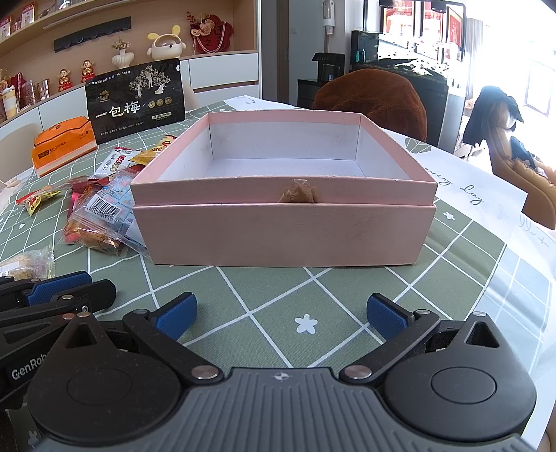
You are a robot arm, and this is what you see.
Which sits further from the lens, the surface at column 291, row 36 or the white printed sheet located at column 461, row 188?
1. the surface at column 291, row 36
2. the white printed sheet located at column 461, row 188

1. the surface at column 291, row 36

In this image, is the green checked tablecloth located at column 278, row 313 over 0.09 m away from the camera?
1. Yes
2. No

1. Yes

